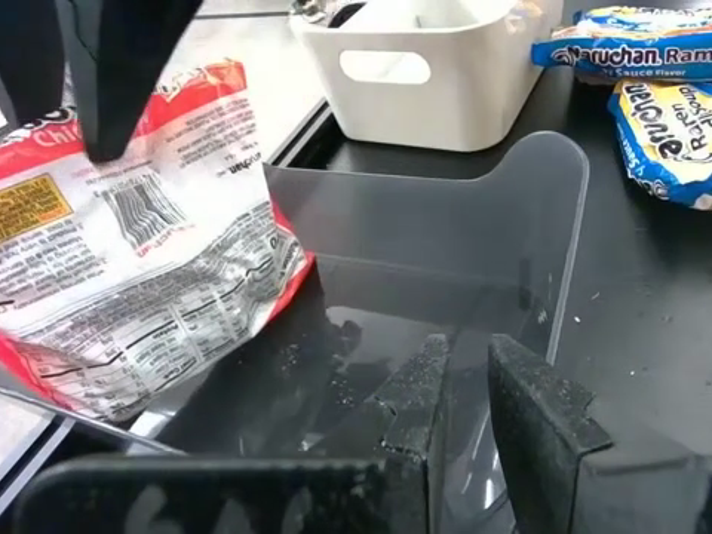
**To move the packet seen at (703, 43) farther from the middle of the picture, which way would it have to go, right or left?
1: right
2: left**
1

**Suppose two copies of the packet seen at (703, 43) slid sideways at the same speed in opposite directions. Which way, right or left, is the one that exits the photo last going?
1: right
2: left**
2

